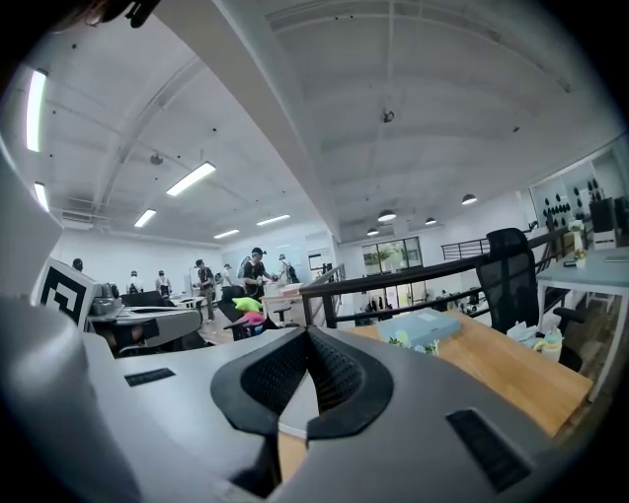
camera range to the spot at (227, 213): 5.14 m
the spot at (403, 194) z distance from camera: 5.45 m
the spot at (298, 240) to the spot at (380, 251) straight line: 3.93 m
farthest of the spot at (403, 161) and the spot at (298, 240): the spot at (298, 240)
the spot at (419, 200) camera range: 5.74 m
